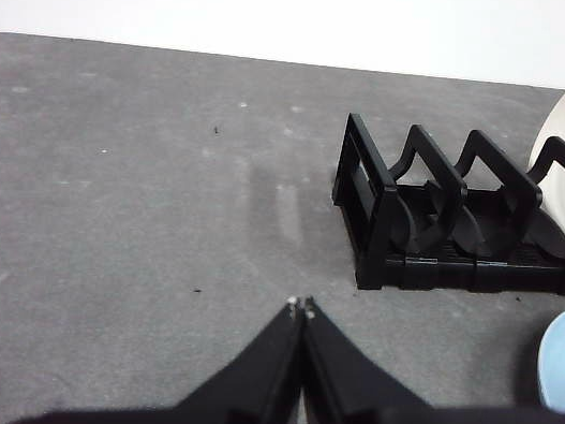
- How far into the scene is the point at 29,342, counting from the camera?
A. 25.4cm
B. 51.5cm
- A
- For my depth test, please say which of the point at 173,276 and the point at 419,178 is the farther object.
A. the point at 173,276
B. the point at 419,178
- B
- Give me the direct distance from the point at 484,355 to the point at 139,297.
A. 29.9cm
B. 20.4cm
- B
- How far off is the point at 133,188 from whoever took this picture?
A. 38.7cm
B. 172.4cm
C. 81.7cm
D. 364.1cm
- A
- Relative to the camera, is the point at 558,71 farther off than the point at 139,297?
A. Yes
B. No
- A
- I want to know how far the point at 484,355 is from the camera.
A. 47.0cm
B. 28.2cm
- B
